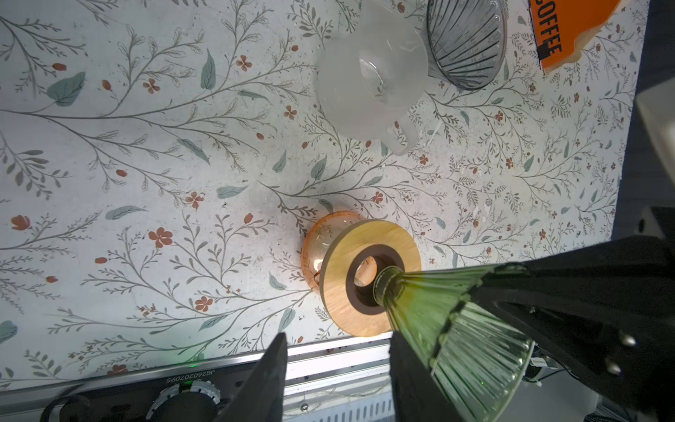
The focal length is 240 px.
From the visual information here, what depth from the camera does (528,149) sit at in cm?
41.6

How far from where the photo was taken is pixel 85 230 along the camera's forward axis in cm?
21.4

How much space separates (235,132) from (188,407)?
0.260 metres

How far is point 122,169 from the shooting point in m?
0.219

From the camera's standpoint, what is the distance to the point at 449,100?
0.345m

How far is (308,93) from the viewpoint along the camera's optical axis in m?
0.274

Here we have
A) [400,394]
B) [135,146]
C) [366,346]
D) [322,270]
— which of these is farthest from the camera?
[366,346]

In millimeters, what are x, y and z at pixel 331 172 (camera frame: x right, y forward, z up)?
(-7, 292, 45)

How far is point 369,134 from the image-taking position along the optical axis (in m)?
0.283

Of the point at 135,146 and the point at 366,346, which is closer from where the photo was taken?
the point at 135,146

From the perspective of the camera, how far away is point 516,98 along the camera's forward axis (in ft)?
1.286

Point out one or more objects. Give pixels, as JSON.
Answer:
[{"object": "round wooden ring", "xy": [339, 256]}]

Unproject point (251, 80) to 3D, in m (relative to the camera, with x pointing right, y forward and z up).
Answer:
(-0.091, 0.250, 0.129)

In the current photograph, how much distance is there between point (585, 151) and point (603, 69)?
153 mm

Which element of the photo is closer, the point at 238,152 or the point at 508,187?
the point at 238,152

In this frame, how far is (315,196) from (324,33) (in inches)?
6.91

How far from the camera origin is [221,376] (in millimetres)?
265

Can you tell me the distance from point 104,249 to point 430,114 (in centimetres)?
40.0
